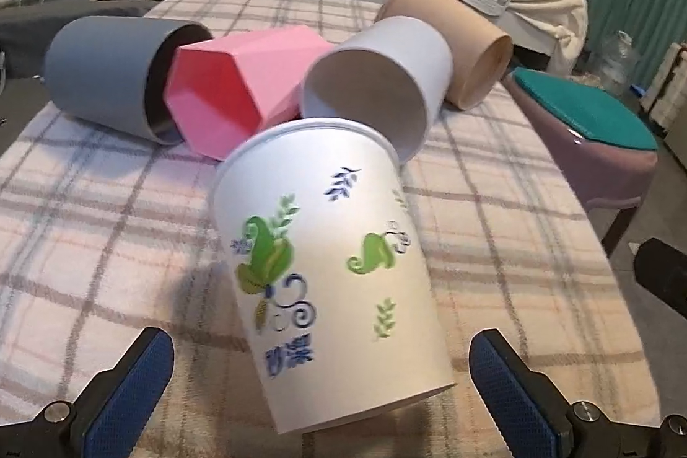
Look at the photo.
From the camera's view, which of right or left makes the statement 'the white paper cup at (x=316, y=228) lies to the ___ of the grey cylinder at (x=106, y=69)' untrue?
left

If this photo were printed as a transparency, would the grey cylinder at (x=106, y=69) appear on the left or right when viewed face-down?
right

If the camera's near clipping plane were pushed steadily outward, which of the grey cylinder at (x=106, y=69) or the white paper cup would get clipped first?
the white paper cup

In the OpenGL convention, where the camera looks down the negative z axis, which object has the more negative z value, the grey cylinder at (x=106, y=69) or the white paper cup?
the grey cylinder

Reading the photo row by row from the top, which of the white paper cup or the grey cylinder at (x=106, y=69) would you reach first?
the grey cylinder

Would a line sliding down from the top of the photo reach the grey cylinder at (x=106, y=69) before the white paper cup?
yes

